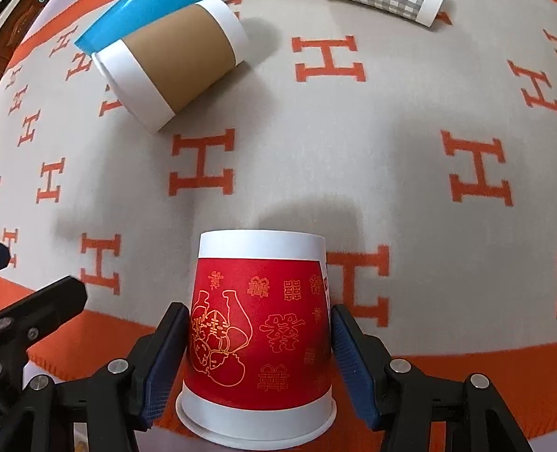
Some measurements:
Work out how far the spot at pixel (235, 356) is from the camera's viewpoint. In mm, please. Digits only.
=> 87
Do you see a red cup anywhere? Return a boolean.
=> True
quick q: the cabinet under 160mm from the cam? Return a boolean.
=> Not in view
